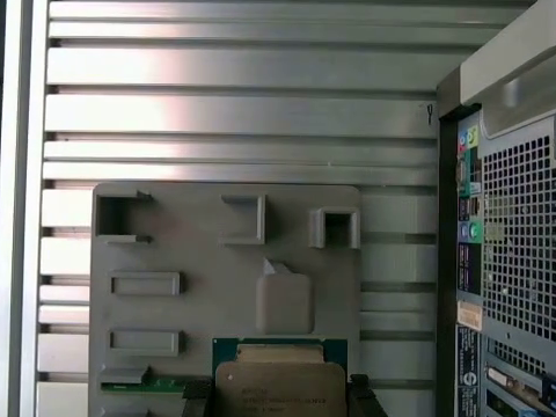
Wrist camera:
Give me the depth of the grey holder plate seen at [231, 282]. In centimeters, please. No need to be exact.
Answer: 37
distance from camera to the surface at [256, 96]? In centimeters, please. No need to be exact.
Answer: 38
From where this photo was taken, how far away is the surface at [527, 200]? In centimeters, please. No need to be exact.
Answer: 28
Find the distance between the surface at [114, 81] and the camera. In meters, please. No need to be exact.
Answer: 0.38
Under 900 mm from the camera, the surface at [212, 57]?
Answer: Yes.
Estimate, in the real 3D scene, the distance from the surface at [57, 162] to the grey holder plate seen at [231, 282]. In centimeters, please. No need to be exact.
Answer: 18
